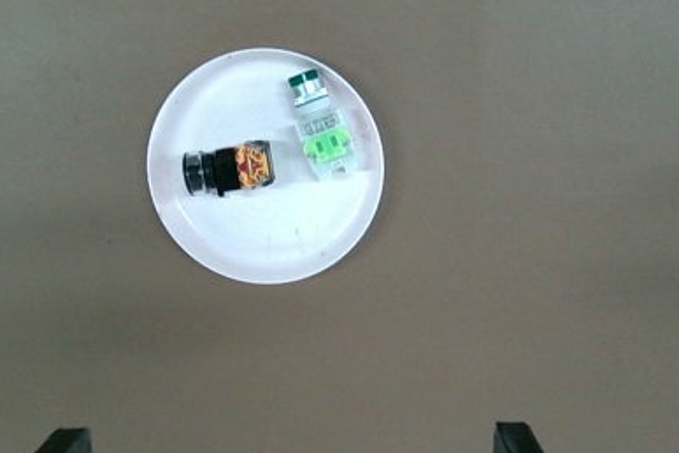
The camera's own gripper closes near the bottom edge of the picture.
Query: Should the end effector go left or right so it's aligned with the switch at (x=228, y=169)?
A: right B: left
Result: B: left
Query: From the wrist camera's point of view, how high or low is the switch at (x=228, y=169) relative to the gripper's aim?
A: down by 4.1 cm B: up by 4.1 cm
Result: B: up by 4.1 cm
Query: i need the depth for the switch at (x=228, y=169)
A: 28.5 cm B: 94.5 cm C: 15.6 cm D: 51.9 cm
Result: D: 51.9 cm
